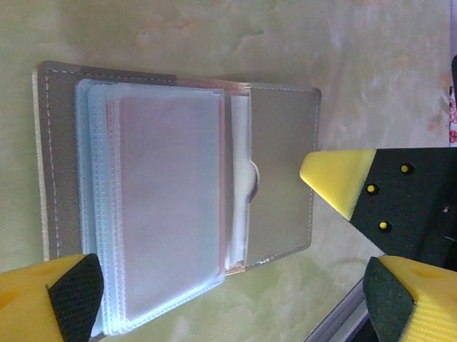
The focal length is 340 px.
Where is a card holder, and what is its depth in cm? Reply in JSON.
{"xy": [111, 124], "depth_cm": 12.0}
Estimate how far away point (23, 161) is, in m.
0.11
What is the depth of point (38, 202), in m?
0.12
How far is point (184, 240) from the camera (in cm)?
14.8
